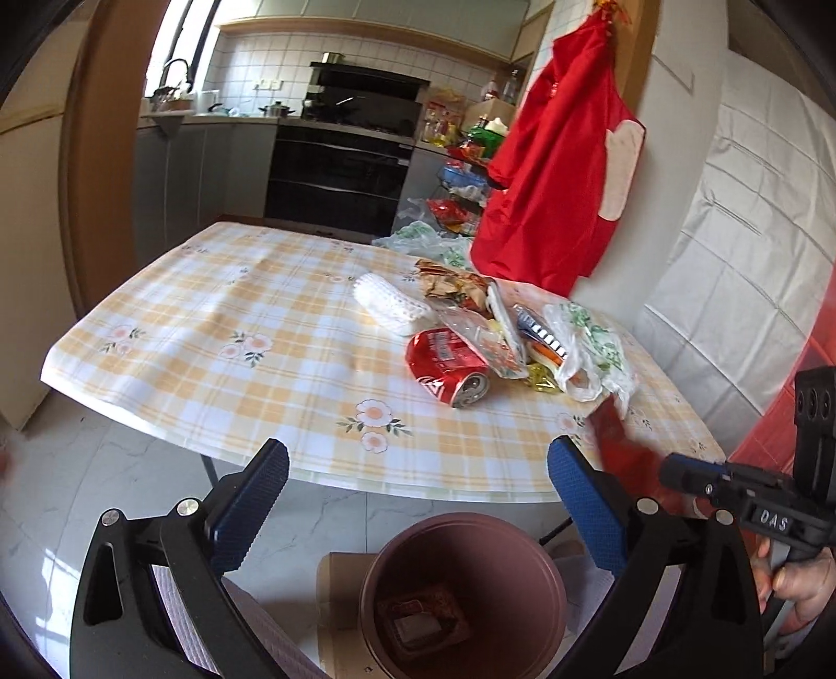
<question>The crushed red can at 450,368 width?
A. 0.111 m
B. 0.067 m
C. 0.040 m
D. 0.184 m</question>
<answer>A</answer>
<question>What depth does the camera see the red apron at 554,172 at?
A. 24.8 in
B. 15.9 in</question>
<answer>A</answer>
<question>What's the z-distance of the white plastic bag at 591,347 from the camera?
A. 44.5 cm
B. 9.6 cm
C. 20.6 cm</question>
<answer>A</answer>
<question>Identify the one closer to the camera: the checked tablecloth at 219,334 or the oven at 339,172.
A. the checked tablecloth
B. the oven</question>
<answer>A</answer>
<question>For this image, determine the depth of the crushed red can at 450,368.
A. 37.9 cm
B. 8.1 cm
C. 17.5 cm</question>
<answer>A</answer>
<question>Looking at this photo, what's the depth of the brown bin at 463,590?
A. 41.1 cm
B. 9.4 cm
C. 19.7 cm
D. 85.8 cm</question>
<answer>A</answer>
